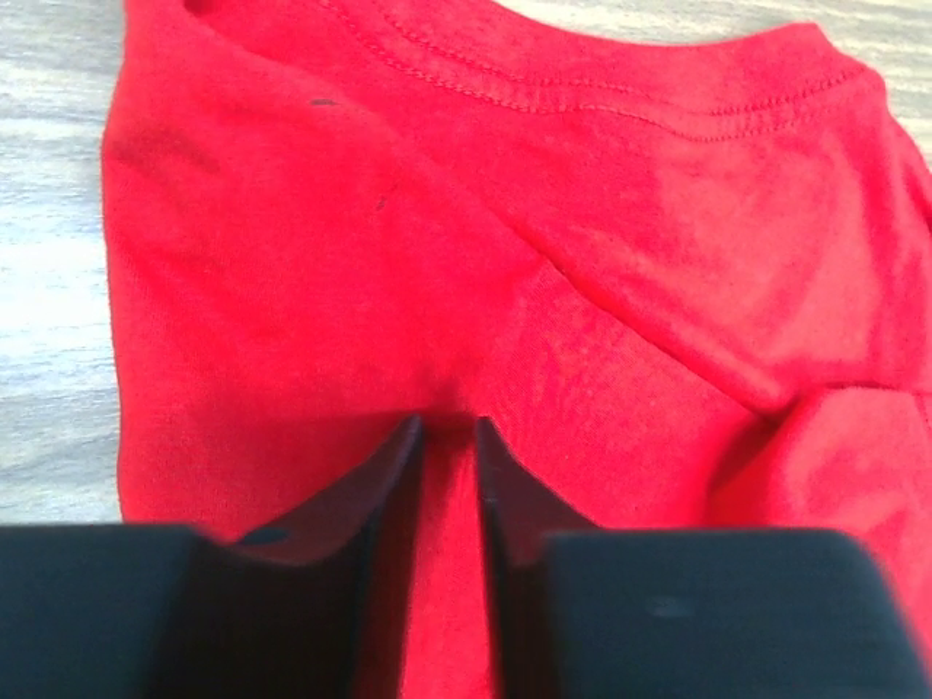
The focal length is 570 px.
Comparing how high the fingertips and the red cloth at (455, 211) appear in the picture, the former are lower.
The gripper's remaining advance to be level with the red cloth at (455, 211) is 0.041 m.
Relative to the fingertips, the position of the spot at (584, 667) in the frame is lower.
